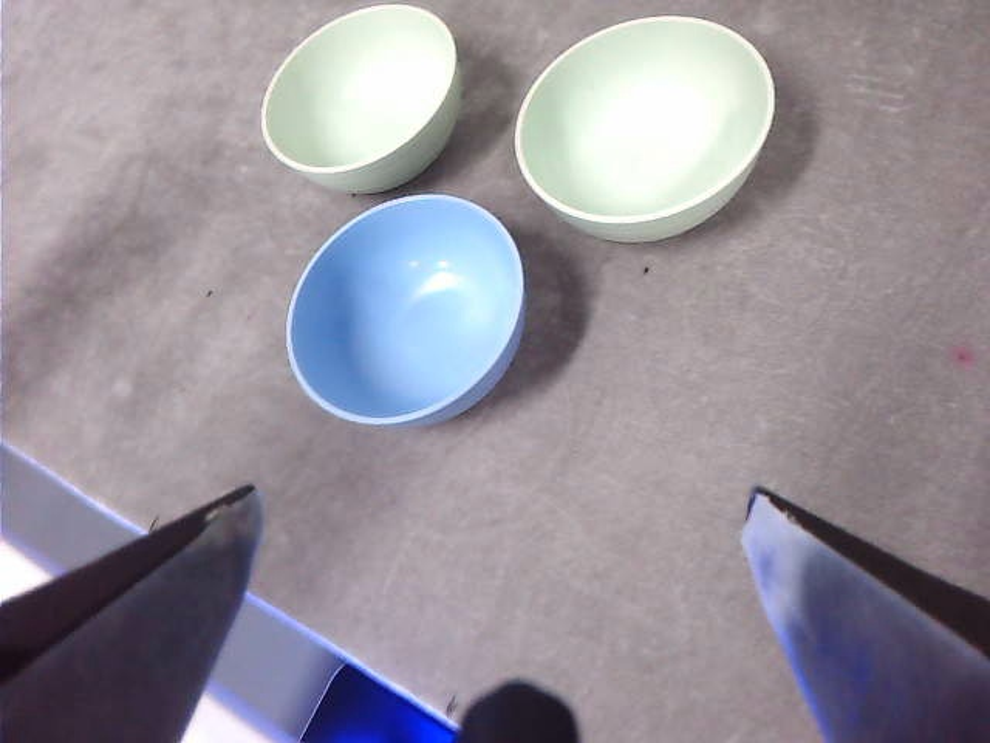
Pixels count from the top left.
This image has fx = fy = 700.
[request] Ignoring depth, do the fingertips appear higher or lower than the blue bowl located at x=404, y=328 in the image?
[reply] Lower
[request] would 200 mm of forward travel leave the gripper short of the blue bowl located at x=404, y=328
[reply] Yes
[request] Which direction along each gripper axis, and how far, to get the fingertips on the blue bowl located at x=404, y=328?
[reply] Left: 62 mm, then down: 58 mm, then forward: 289 mm
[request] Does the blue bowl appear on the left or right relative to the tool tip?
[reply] Left
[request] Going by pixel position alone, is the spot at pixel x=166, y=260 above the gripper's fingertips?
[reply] Yes
